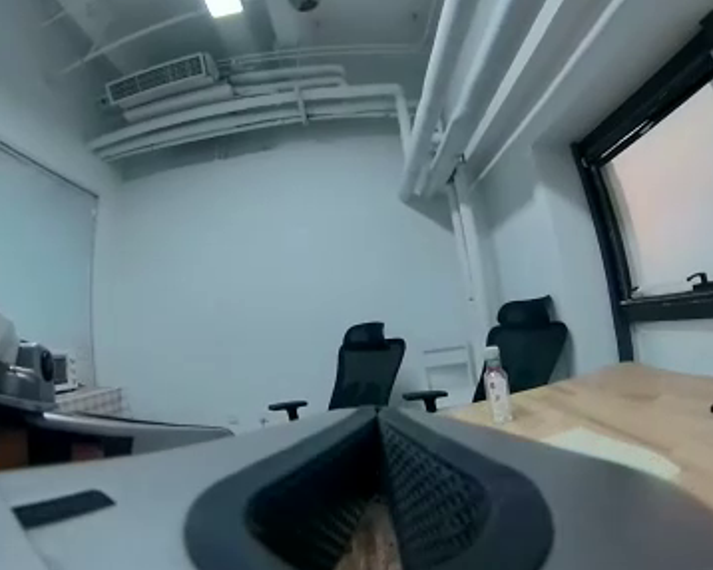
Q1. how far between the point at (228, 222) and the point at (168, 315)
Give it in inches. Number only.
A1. 38.6

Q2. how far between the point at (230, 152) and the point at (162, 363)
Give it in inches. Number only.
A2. 79.1

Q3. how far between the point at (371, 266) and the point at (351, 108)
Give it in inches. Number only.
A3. 51.0

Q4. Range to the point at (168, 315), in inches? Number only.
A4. 96.5

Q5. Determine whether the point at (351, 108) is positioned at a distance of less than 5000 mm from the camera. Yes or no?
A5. Yes

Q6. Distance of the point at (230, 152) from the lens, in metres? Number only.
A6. 2.579

